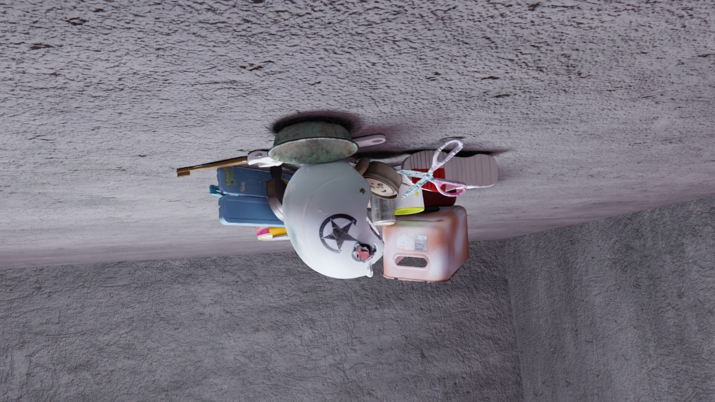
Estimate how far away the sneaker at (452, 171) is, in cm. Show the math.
Edge pixels: (401, 168), (498, 175)
Actual span across the view ≈ 21.8 cm
Apparent span = √((498 − 401)² + (175 − 168)²) = 97 px
Focal length ≈ 510 px
Distance = focal length × actual span / apparent span = 510 × 21.8 / 97 = 114.6 cm
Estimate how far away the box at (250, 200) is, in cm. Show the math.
Edge pixels: (217, 170), (283, 226)
Actual span across the view ≈ 18.7 cm
Apparent span = √((283 − 217)² + (226 − 170)²) = 87 px
Distance = focal length × actual span / apparent span = 510 × 18.7 / 87 = 109.6 cm
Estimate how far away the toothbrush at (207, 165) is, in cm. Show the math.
Edge pixels: (176, 173), (247, 159)
Actual span across the view ≈ 14.5 cm
Apparent span = √((247 − 176)² + (173 − 159)²) = 72 px
Distance = focal length × actual span / apparent span = 510 × 14.5 / 72 = 102.7 cm
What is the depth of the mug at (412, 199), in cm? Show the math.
Edge pixels: (403, 177), (403, 214)
Actual span across the view ≈ 8.9 cm
Apparent span = 214 − 177 = 37 px
Distance = focal length × actual span / apparent span = 510 × 8.9 / 37 = 122.7 cm
